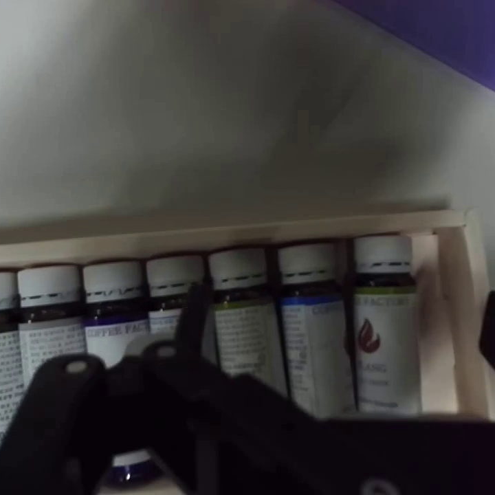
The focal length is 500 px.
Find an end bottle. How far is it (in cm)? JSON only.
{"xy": [386, 337], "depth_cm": 18.4}
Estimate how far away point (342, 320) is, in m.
0.187
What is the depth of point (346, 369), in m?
0.186
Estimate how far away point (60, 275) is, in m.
0.190
